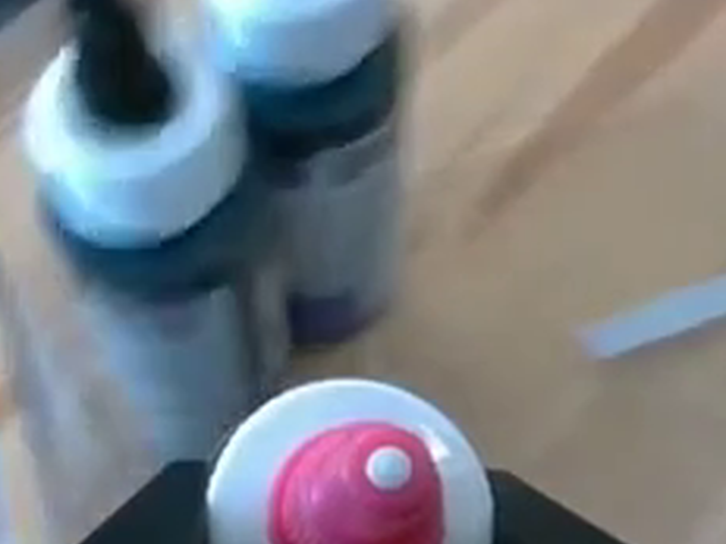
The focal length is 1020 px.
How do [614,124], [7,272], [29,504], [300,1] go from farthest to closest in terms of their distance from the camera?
[614,124] > [7,272] > [29,504] > [300,1]

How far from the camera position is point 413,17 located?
277mm

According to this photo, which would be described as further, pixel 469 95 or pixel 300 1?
pixel 469 95

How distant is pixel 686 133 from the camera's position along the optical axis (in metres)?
0.26

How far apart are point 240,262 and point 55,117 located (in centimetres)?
3.5

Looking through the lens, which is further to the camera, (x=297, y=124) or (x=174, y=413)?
(x=174, y=413)

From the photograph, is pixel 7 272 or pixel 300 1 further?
pixel 7 272

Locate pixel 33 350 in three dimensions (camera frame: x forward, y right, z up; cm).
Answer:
(22.7, -7.6, -1.8)

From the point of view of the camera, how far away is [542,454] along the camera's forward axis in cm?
21.4

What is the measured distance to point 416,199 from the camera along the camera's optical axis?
247mm

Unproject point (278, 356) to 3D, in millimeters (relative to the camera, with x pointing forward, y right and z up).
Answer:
(198, -17, -17)

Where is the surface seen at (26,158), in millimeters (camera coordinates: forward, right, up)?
(254, -86, 29)

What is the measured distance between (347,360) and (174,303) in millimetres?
78

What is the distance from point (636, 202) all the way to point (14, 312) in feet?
0.48

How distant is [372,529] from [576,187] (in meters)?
0.18

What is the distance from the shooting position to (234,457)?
0.305 feet

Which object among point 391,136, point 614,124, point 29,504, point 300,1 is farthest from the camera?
point 614,124

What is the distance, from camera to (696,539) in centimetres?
20.5

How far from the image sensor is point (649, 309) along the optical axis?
0.760ft

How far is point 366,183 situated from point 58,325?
0.09 m

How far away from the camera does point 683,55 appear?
0.883ft

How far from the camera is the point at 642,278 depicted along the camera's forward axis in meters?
0.24

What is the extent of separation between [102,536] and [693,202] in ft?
0.64
